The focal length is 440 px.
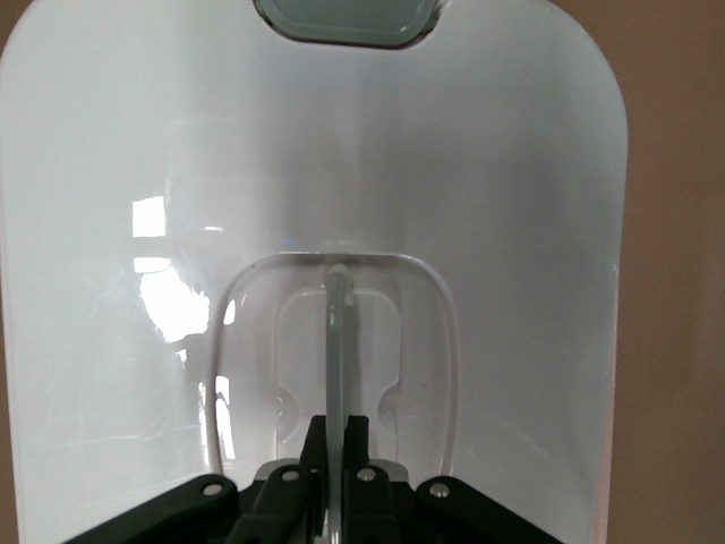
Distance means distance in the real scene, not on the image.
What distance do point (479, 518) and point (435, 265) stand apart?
133mm

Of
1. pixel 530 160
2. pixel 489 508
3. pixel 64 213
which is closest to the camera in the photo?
pixel 489 508

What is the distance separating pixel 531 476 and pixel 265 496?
18.6 cm

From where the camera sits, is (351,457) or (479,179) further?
(479,179)

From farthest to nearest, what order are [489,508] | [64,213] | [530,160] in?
[530,160] > [64,213] > [489,508]

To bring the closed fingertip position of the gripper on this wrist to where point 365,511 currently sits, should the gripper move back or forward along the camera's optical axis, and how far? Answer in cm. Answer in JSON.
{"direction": "back", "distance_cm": 6.7}

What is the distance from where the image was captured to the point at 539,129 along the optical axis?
0.22 m

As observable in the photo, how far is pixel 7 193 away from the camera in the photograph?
0.604ft

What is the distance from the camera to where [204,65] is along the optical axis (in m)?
0.19

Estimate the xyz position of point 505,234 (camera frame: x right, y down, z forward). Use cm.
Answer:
(7.0, -2.2, 22.1)

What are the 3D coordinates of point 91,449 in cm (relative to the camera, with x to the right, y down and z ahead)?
(-12.6, 7.9, 20.0)

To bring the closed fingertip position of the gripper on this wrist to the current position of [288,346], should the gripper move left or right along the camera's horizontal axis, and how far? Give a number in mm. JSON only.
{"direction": "left", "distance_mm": 26}

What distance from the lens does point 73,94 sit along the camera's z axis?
187 mm

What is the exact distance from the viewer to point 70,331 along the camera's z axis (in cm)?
19.5

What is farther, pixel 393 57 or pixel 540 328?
pixel 540 328

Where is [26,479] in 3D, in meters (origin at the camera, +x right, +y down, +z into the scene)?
(-0.151, 0.090, 0.194)

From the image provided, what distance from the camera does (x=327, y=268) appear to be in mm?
209

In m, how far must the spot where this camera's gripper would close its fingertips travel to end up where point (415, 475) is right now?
0.08

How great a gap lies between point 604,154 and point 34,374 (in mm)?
295

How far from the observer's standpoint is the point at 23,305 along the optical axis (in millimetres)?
189

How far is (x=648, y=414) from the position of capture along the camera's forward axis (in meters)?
0.34

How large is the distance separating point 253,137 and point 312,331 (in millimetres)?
93

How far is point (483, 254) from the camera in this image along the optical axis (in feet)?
0.72

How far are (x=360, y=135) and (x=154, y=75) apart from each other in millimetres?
94

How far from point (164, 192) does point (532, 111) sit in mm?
180

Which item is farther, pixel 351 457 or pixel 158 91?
pixel 158 91

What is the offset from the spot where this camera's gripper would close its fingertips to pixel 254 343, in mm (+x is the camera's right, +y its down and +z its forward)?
(-42, -31, 42)
